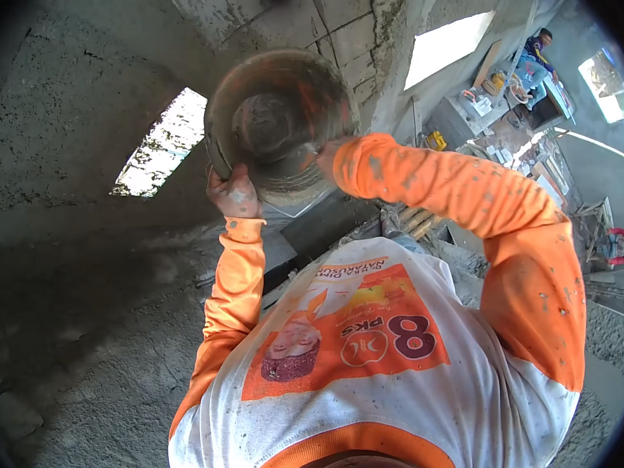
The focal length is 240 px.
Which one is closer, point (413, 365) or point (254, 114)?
point (413, 365)

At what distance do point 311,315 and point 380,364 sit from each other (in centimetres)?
11.9

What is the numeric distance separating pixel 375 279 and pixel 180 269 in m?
1.166

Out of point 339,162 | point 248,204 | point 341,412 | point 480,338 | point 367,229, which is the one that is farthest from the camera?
point 367,229

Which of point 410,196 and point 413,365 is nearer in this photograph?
point 413,365

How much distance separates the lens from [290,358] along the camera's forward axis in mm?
190

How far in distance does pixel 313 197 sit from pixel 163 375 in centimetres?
89.6

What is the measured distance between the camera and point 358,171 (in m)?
0.262

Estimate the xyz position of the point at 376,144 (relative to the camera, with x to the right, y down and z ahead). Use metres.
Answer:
(0.075, -0.103, 0.257)

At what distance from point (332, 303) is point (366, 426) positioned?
176 mm

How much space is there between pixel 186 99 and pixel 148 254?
837 mm

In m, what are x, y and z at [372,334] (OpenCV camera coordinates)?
(0.053, 0.086, 0.188)

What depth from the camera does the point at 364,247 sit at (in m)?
0.435

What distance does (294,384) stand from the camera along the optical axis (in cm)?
16.3

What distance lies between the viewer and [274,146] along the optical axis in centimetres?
50.0

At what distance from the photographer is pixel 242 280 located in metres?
0.342

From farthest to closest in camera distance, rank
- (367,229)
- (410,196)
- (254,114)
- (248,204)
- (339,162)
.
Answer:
1. (367,229)
2. (254,114)
3. (248,204)
4. (339,162)
5. (410,196)

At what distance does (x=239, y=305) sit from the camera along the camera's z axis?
0.344 meters

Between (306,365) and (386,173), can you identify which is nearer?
(306,365)

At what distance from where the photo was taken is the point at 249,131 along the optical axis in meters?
0.461

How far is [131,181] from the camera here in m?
0.524

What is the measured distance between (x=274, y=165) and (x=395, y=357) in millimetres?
412

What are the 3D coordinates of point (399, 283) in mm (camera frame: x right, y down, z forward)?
(114, 63, 290)
